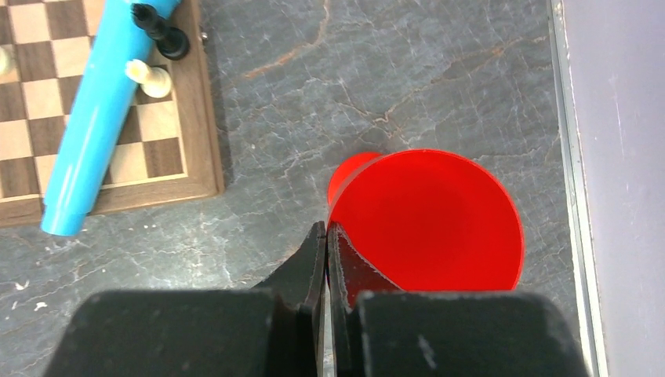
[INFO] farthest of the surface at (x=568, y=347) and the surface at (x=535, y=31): The surface at (x=535, y=31)
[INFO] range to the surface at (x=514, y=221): 14.8 centimeters
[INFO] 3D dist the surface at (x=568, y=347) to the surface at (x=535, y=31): 37.5 centimeters
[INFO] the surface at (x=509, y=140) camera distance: 32.0 centimeters
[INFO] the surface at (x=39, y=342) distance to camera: 30.5 centimeters
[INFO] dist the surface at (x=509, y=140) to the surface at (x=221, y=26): 28.8 centimeters
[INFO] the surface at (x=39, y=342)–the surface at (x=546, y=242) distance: 48.1 centimeters
